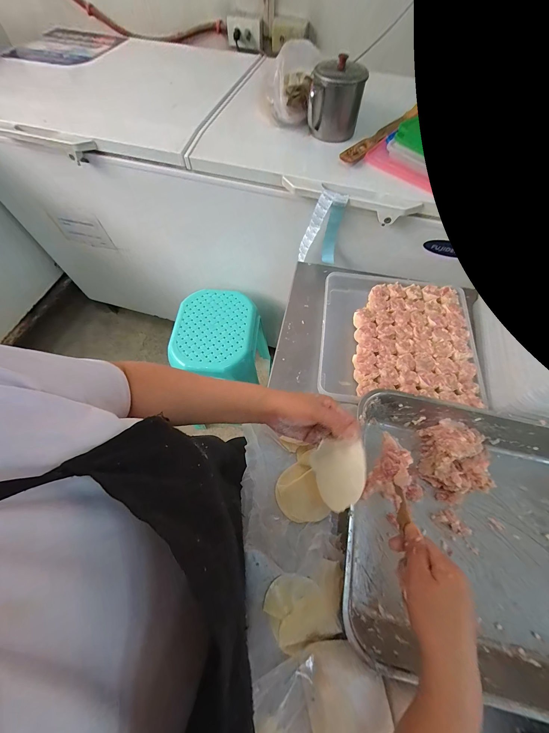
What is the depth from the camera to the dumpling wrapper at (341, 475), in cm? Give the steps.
Edges: (337, 439), (337, 513)
Actual size across the line of sight ≈ 8.7 cm
Size in the image = 513 - 439 = 74 px
Focal length ≈ 260 px
Depth = focal length × actual size / size in the image = 260 × 8.7 / 74 = 30.6 cm
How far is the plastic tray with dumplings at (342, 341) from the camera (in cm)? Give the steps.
Edges: (320, 342), (475, 342)
Actual size across the line of sight ≈ 32.6 cm
Size in the image = 475 - 320 = 155 px
Depth = focal length × actual size / size in the image = 260 × 32.6 / 155 = 54.7 cm
